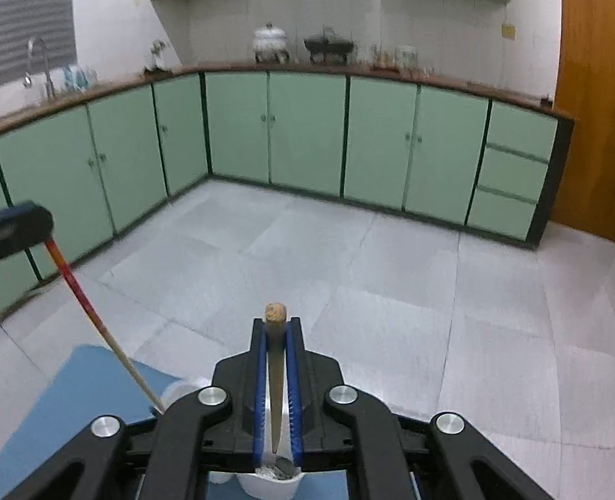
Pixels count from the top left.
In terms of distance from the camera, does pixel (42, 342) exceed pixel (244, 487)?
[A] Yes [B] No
[A] Yes
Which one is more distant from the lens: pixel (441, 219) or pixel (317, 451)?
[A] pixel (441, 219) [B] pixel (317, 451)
[A] pixel (441, 219)
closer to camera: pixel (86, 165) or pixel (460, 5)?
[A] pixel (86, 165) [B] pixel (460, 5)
[A] pixel (86, 165)
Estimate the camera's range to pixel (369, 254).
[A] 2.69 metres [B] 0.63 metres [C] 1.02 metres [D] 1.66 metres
[D] 1.66 metres
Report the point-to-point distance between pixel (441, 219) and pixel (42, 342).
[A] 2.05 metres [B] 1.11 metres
[A] 2.05 metres
